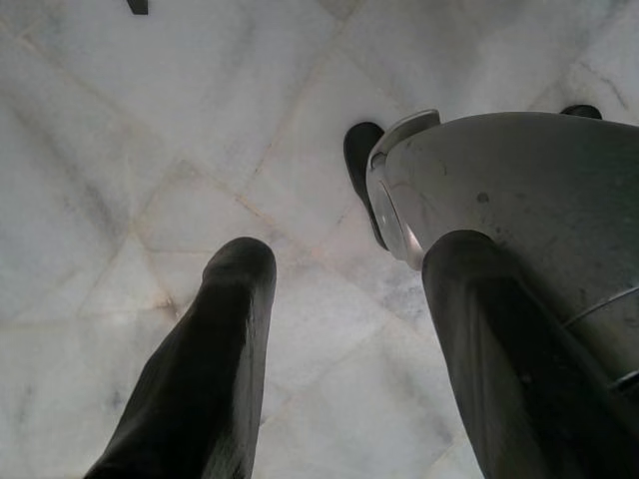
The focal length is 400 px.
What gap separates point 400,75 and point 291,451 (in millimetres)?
641

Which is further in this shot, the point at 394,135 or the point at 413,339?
the point at 413,339

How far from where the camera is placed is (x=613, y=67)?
52.6 cm

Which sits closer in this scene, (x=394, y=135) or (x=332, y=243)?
(x=394, y=135)

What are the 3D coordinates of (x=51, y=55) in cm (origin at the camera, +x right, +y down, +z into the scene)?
(-37.2, -25.4, 54.6)

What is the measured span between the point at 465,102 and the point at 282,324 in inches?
16.77

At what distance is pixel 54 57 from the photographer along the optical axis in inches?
21.50

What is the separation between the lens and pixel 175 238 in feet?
1.993

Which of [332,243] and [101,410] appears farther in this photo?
[101,410]

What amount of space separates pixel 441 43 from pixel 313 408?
592 mm

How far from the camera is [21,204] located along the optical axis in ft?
1.980

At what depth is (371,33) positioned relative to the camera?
0.529 metres

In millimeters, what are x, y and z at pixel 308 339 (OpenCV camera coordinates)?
(-20, 163, 642)

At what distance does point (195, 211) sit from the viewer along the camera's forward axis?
0.596 meters

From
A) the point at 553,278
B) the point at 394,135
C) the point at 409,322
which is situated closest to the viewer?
the point at 553,278

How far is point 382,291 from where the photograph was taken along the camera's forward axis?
61.7cm

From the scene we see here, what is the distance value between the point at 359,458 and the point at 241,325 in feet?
2.419

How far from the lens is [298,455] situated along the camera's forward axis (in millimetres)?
702

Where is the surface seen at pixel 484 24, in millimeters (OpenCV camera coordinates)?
(216, -281, 519)

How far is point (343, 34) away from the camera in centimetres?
53.1

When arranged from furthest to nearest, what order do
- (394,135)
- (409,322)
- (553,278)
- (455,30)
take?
(409,322), (455,30), (394,135), (553,278)

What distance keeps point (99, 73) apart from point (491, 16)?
1.760ft

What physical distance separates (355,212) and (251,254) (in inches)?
19.82
